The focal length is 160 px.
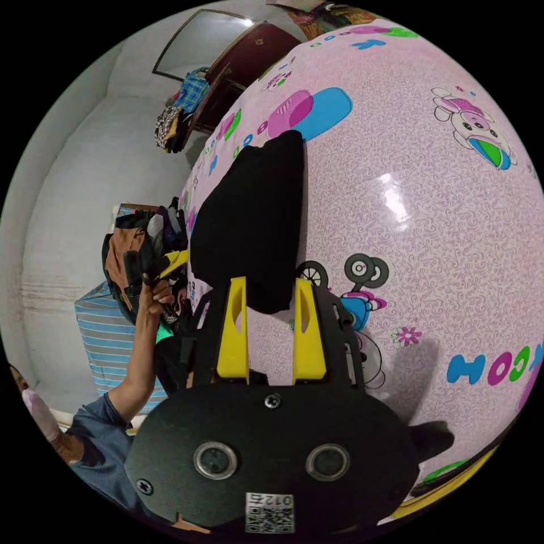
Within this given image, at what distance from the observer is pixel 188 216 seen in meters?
0.886

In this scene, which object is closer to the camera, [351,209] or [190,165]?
[351,209]

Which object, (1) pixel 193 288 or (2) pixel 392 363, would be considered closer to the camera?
(2) pixel 392 363

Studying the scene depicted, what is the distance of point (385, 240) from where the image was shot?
6.03 inches

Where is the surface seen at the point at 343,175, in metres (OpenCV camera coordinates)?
(0.103, -0.145, 0.186)

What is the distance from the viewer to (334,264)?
0.207 m

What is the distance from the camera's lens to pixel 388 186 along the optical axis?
14.2cm

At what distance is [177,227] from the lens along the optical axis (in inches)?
34.91

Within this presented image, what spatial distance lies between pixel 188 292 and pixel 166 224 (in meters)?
0.464

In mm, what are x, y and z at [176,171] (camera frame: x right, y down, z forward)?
(-1590, -1788, 2060)

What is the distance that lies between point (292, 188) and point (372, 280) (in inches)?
6.92

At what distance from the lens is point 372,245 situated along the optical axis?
0.544 feet

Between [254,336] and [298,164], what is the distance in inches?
13.95

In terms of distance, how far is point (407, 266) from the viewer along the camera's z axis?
0.445ft

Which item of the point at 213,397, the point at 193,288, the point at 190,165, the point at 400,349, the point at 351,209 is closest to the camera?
the point at 213,397

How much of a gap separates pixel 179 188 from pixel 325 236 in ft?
9.417

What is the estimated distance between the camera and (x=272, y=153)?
0.766 ft

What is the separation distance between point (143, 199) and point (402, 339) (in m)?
2.952

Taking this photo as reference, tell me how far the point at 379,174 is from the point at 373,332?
0.196 m

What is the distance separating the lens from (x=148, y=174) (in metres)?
1.772

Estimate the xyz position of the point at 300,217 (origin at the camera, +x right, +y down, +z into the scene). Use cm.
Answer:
(4.6, -9.4, 23.9)

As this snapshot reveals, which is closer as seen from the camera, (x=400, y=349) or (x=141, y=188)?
(x=400, y=349)

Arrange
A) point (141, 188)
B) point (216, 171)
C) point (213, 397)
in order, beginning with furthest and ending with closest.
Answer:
point (141, 188), point (216, 171), point (213, 397)
